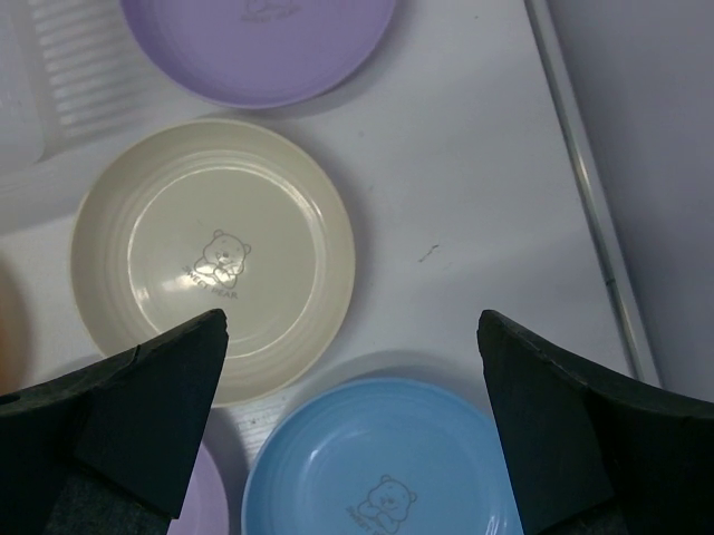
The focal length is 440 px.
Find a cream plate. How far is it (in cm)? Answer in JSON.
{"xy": [213, 256], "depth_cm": 31.9}
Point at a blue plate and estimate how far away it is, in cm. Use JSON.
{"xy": [385, 469], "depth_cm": 32.0}
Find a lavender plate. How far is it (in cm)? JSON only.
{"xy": [258, 46], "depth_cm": 32.2}
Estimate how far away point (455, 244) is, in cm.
32.3
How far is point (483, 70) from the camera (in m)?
0.323
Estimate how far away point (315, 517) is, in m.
0.321
